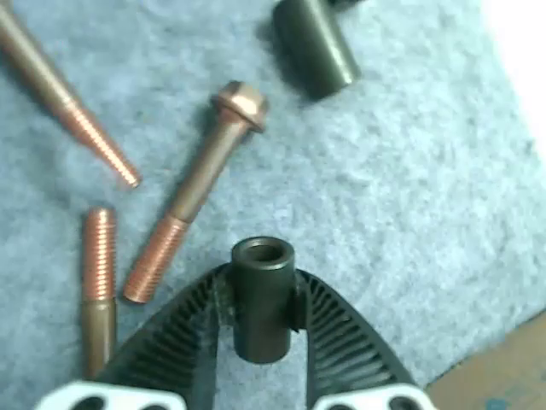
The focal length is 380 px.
is the black sleeve at pixel (263,312) over 4.2 cm wide

nope

What would the black sleeve at pixel (263,312) measure tip to tip? Answer in centimetres. Tell me briefly.

Approximately 3.8 cm.

The black sleeve at pixel (263,312) is how far from the copper bolt at pixel (200,183)? Answer in centimetres. Tell me briefly.

I get 4.4 cm.

In this picture, how far from the camera is the copper bolt at pixel (200,183)? Answer in centimetres. Tell me briefly.

12.0 cm.

